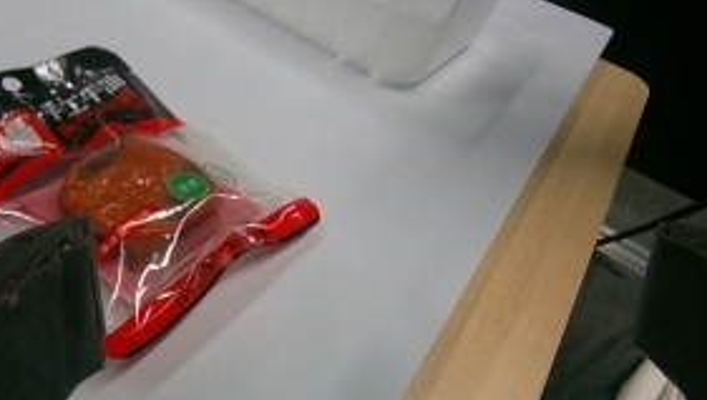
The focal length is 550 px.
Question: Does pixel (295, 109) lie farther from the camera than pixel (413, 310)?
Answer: Yep.

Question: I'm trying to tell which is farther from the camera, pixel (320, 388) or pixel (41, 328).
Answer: Pixel (320, 388).

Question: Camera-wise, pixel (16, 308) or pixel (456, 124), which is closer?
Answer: Pixel (16, 308).

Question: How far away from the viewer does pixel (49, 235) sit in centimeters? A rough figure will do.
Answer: 7 centimeters.

